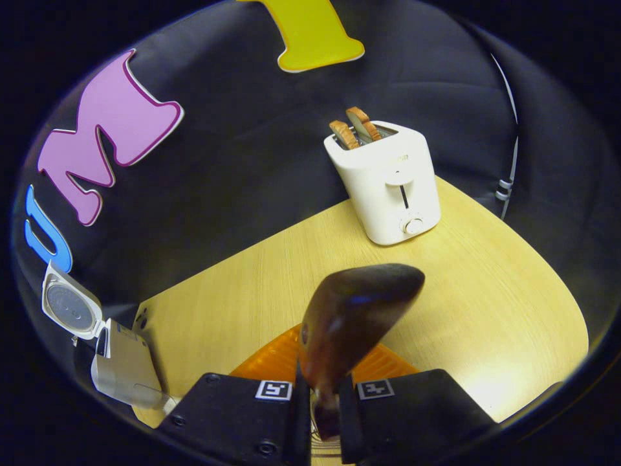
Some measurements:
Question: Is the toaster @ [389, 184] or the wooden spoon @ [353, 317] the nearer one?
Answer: the wooden spoon

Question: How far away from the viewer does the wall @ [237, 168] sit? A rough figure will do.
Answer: 34 centimetres

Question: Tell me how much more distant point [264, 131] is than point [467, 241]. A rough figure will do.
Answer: 7 centimetres

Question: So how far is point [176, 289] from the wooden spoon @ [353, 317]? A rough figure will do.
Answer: 66 centimetres

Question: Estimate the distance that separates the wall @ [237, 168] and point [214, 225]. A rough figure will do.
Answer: 15 centimetres

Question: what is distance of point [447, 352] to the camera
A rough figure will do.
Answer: 15 centimetres

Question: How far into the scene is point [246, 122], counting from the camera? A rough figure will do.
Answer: 28 centimetres

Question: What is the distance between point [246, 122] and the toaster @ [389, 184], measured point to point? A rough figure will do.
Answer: 25 centimetres

